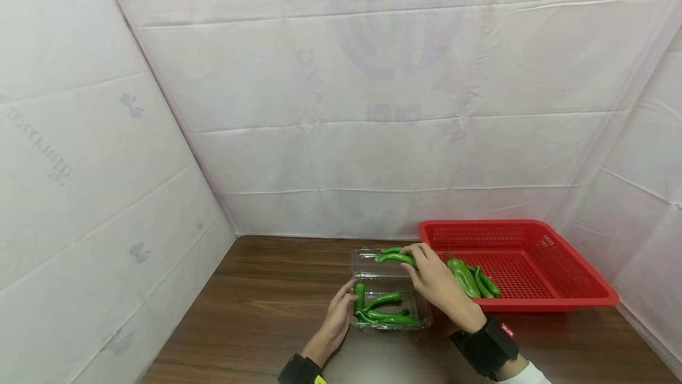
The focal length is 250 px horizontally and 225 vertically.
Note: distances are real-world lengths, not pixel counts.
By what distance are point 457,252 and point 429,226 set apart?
12.1 centimetres

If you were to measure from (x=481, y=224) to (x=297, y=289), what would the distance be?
0.53 m

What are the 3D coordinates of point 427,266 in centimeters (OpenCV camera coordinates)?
(14.0, 14.8, 44.8)

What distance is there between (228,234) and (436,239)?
2.036 ft

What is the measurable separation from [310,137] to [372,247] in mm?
412

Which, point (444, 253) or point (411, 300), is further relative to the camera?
point (444, 253)

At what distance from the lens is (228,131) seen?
57.2cm

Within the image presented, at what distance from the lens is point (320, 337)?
1.584 ft

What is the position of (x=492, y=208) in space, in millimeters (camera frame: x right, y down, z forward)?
(386, 52, 674)

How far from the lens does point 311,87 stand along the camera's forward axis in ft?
1.66

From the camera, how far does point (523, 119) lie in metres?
0.53

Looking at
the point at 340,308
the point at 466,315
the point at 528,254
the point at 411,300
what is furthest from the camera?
the point at 528,254

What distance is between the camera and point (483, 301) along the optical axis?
544 mm

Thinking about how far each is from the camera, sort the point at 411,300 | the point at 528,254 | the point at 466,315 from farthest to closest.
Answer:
the point at 528,254, the point at 411,300, the point at 466,315

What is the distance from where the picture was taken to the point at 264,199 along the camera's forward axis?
71.2cm

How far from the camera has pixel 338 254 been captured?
74.3 centimetres

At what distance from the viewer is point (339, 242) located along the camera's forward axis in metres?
0.80

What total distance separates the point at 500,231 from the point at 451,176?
25.3 centimetres

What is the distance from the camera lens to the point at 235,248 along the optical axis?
2.551 feet

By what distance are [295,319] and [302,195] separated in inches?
13.14

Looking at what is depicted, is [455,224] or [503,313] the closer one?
[503,313]

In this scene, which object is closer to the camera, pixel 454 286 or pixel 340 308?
pixel 454 286

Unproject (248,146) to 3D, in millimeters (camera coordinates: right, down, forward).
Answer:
(-238, -118, 596)
